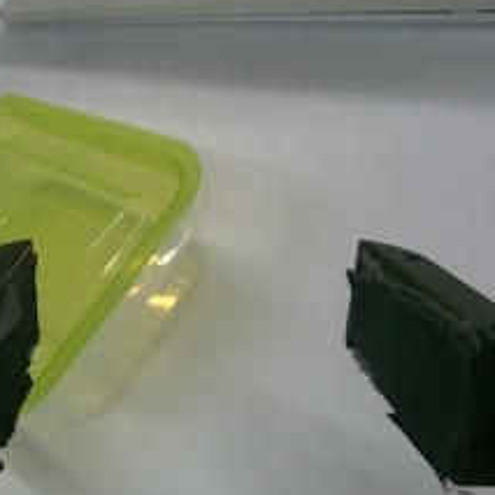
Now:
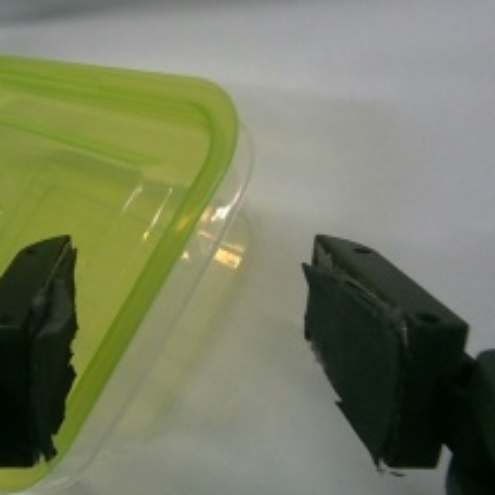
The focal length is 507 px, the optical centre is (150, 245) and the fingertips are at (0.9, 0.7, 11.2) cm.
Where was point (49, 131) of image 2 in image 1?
[54, 162]
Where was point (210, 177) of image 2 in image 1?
[173, 215]
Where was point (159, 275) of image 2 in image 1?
[121, 287]
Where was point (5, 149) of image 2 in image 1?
[12, 170]
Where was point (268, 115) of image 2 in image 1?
[225, 173]
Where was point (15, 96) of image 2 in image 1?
[25, 129]
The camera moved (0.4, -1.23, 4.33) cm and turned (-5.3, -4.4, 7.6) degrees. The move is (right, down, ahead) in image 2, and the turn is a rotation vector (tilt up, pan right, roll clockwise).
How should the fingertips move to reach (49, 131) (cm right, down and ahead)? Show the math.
Match in image 1: (54, 162)
Lens distortion: small
Without the rotation = (54, 162) rotated by (5.3, 4.4, -7.6) degrees = (79, 125)
Shift in x = 79 − 49 = 30 px
Pixels from centre = 79 − 150 = -71 px
Depth = (focal length × move right − pixels from centre × move ahead) ÷ shift = (507 × 0.4 − (-71) × 4.33) ÷ 30 = (202.8 − (-307.43)) ÷ 30 = 510.23 ÷ 30 = 17.0 cm
Right of the camera = (x − centre x) × depth ÷ focal length = (49 − 150) × 17.0 ÷ 507 = -3.4 cm
Down from the camera = (y − centre y) × depth ÷ focal length = (131 − 245) × 17.0 ÷ 507 = -3.8 cm
From the fingertips = (right, down, depth) − fingertips = (-3.4, -3.8, 17.0) − (0.9, 0.7, 11.2) = (-4.3, -4.5, 5.8) cm
Between the fingers? no
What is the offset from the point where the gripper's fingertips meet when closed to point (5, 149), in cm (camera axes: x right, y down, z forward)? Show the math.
Match in image 1: (12, 170)
Lens distortion: small
Without the rotation = (12, 170) rotated by (5.3, 4.4, -7.6) degrees = (39, 140)
Shift in x = 39 − 5 = 34 px
Pixels from centre = 39 − 150 = -111 px
Depth = (focal length × move right − pixels from centre × move ahead) ÷ shift = (507 × 0.4 − (-111) × 4.33) ÷ 34 = (202.8 − (-480.63)) ÷ 34 = 683.43 ÷ 34 = 20.1 cm
Right of the camera = (x − centre x) × depth ÷ focal length = (5 − 150) × 20.1 ÷ 507 = -5.7 cm
Down from the camera = (y − centre y) × depth ÷ focal length = (149 − 245) × 20.1 ÷ 507 = -3.8 cm
From the fingertips = (right, down, depth) − fingertips = (-5.7, -3.8, 20.1) − (0.9, 0.7, 11.2) = (-6.6, -4.5, 8.9) cm
Between the fingers? no
